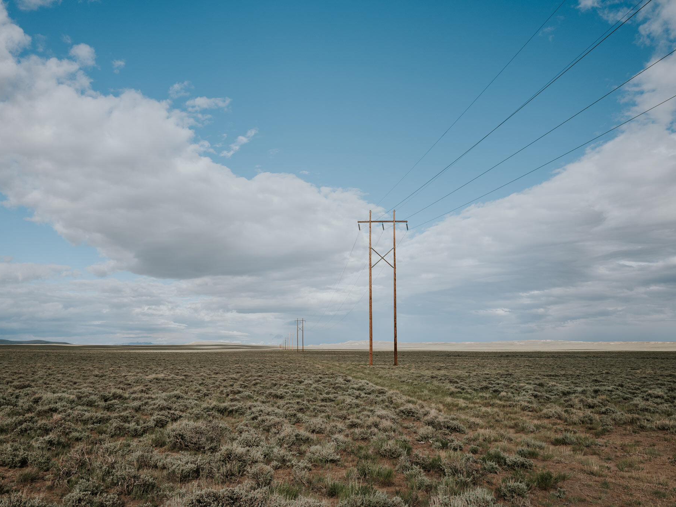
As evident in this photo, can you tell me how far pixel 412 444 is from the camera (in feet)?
33.7

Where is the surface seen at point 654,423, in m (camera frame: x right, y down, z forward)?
(11.21, 6.11, 12.94)

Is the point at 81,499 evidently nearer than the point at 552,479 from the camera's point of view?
Yes

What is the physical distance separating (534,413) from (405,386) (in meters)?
8.06

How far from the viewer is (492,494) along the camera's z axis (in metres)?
6.97

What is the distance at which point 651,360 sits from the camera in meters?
48.8

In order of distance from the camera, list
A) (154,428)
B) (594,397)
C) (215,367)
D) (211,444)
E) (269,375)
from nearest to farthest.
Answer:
(211,444), (154,428), (594,397), (269,375), (215,367)

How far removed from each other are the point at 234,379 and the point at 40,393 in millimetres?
10986

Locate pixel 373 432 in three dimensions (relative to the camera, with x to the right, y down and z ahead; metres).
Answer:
(1.07, 5.64, 11.03)

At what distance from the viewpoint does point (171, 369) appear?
106ft

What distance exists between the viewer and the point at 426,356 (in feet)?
214

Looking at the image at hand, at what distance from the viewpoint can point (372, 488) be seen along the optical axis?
22.9 feet

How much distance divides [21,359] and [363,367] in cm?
4087

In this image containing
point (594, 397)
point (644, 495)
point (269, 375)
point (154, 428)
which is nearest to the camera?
point (644, 495)

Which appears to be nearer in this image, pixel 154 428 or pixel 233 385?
pixel 154 428

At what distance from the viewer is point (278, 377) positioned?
2654cm

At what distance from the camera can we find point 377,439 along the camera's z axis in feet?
34.2

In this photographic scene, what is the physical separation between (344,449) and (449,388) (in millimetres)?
13210

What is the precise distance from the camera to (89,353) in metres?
69.5

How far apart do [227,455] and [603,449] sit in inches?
416

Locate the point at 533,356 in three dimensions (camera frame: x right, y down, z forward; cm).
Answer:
(3568, 1912, 6613)

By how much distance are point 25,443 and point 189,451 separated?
4.30 m

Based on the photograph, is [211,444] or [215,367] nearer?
[211,444]
